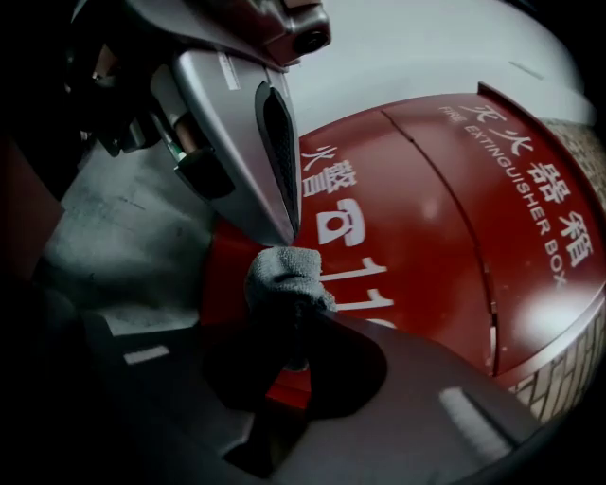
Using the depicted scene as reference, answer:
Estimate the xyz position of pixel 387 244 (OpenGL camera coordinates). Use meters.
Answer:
(0.065, -0.006, -0.098)

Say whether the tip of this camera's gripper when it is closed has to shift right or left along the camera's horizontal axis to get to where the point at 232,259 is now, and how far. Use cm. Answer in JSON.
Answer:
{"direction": "left", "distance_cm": 8.6}

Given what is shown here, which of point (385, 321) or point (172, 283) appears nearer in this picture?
point (385, 321)

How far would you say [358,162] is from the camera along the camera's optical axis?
0.138m

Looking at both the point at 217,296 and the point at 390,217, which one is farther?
the point at 217,296

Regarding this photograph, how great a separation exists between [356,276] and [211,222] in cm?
29.7

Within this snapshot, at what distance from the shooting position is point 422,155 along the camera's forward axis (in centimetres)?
10.3

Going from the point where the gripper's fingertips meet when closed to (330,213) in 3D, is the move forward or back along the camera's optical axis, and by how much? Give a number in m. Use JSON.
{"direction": "forward", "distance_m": 0.026}

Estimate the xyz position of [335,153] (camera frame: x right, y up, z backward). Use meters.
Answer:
(0.044, 0.103, -0.160)

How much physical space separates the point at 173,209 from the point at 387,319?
13.06 inches

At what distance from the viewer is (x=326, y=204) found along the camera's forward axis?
0.139 m

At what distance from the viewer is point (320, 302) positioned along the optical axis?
0.111 metres

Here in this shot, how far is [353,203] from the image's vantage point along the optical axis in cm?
12.5

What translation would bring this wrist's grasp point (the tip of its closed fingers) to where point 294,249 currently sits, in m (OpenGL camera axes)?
(0.001, 0.042, -0.020)

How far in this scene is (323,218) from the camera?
0.135 m

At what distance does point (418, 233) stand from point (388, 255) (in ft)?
0.092

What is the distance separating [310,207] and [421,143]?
14.0 cm

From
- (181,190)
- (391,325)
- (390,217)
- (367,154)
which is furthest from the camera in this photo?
(181,190)

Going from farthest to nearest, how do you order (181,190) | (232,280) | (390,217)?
(181,190), (232,280), (390,217)

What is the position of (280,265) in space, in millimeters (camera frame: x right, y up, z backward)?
(-17, -24, -120)

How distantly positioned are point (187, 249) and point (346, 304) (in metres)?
0.266

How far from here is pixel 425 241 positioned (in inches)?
3.30

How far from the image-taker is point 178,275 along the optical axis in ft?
0.630

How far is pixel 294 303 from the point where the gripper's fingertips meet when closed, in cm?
0.5

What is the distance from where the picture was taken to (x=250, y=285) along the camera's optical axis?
113 millimetres

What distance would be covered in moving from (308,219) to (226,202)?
0.097m

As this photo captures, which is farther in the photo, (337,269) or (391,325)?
(337,269)
